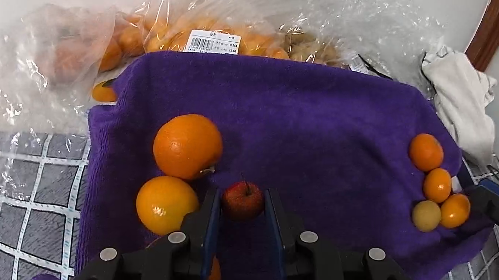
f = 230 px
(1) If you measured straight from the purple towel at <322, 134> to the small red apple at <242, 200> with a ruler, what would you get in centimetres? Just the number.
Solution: 11
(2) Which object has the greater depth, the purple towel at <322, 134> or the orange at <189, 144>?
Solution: purple towel
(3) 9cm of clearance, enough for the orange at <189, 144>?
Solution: Yes.
